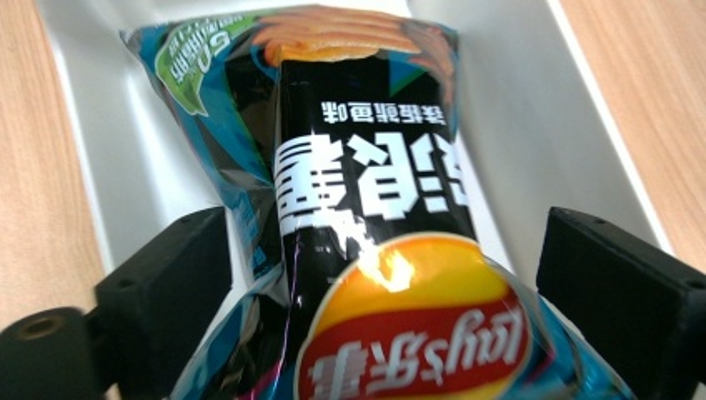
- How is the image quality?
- The image is brightly lit but a little soft, with shiny reflections on the packaging.
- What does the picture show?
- A shiny Lay's snack bag with Chinese text, seen upside down, sits in a white tray on a wood-look surface between two black gripper fingers.
- From the camera, how far is point (x=59, y=154)? Use metres. Reply in plain English.
- Point (x=59, y=154) is at a depth of 0.174 meters.
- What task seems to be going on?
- A gripper seems to be picking up or putting down a packaged item at a white container.
